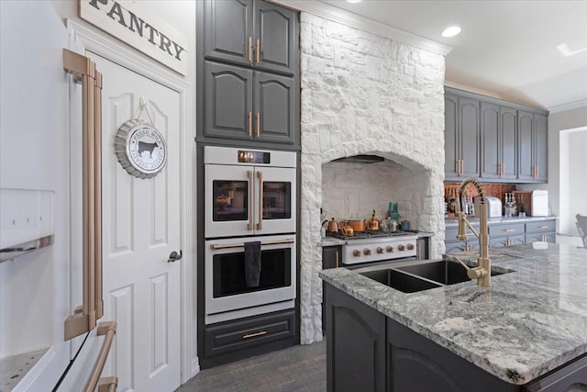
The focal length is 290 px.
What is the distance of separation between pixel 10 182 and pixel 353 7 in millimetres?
3033

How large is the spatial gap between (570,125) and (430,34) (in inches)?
131

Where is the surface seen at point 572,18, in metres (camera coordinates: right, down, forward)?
(2.76, -1.75, 2.85)

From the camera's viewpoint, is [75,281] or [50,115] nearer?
[50,115]

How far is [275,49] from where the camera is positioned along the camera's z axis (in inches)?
101

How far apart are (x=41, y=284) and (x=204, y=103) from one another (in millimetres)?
1875

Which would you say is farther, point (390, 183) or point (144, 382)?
point (390, 183)

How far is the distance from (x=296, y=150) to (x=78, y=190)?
6.53 ft

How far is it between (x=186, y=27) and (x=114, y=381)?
7.29 ft

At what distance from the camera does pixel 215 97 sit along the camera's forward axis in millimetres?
2316

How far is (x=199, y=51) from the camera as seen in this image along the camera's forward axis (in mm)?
2248

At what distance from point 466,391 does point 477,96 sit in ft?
14.2

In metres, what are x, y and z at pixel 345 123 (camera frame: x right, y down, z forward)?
(0.52, -0.73, 2.90)

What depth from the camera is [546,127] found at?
192 inches

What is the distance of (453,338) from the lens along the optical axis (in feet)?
2.80

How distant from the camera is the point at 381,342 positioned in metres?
1.17

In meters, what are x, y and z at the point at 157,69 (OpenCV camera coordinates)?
(-0.88, -0.82, 1.88)

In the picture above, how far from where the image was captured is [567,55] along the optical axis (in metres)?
3.61

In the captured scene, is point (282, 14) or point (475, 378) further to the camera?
point (282, 14)

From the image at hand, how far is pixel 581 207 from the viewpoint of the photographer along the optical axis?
15.5 feet

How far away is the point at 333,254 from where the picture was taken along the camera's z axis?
113 inches

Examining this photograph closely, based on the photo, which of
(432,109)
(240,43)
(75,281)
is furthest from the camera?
(432,109)

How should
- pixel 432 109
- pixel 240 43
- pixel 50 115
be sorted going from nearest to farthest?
1. pixel 50 115
2. pixel 240 43
3. pixel 432 109
